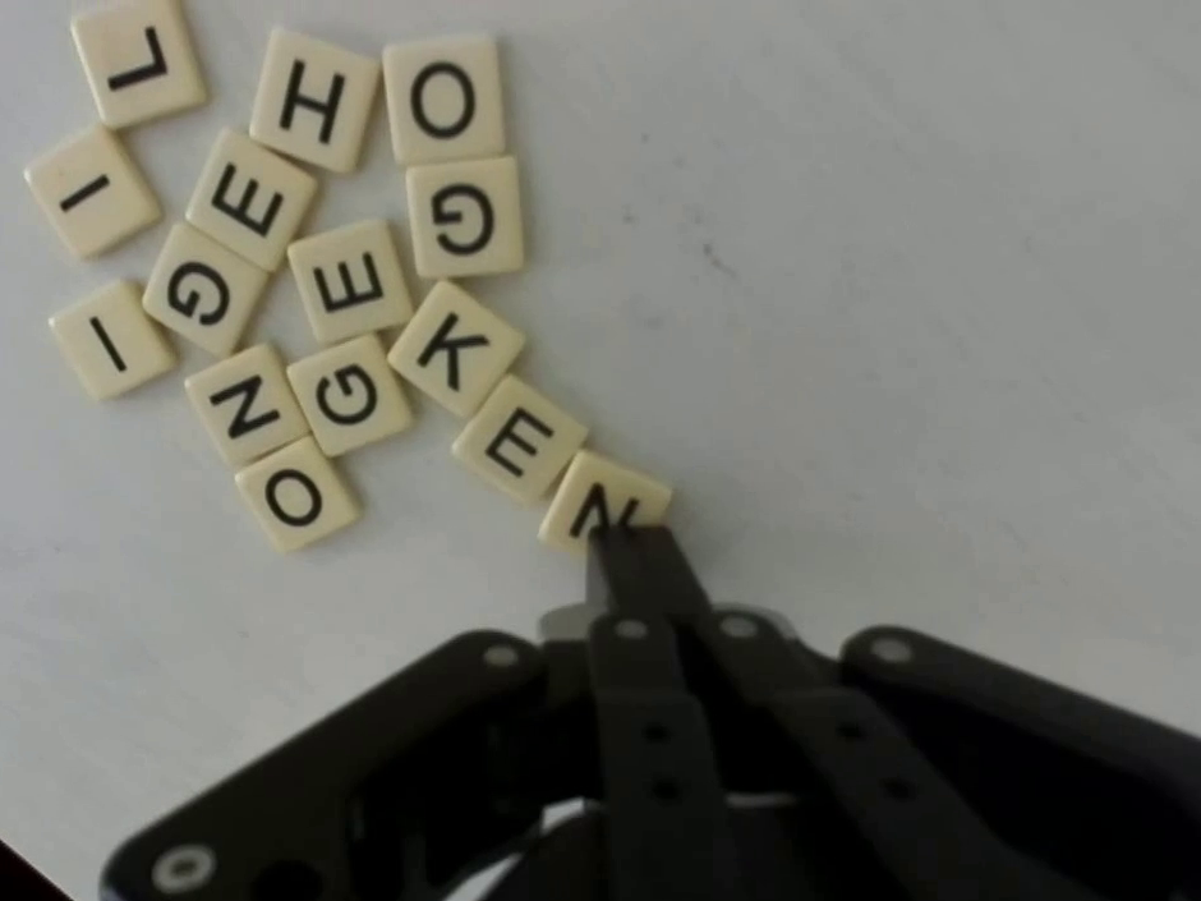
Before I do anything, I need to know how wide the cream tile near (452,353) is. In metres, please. 0.019 metres
